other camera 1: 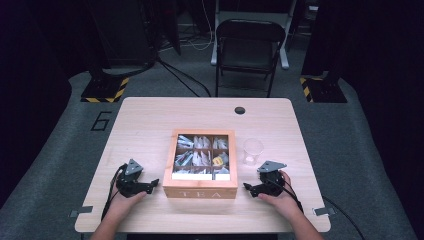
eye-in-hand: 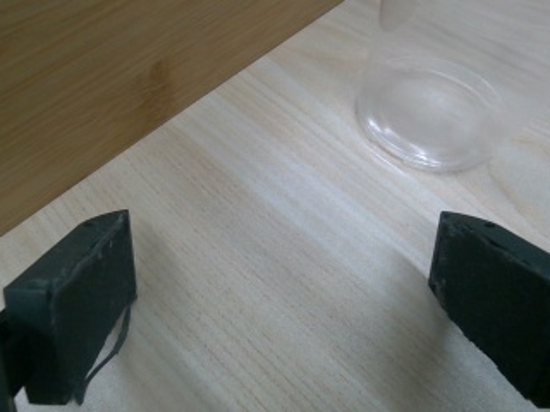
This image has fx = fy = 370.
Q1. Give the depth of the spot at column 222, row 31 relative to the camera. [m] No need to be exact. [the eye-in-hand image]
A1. 0.12 metres.

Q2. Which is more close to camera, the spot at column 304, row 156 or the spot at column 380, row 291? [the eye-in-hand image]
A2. Should be the spot at column 380, row 291.

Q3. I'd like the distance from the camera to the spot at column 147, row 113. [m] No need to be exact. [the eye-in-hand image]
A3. The spot at column 147, row 113 sits about 0.12 metres away.

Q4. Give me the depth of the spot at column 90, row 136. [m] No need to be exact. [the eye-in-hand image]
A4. Depth: 0.11 metres.

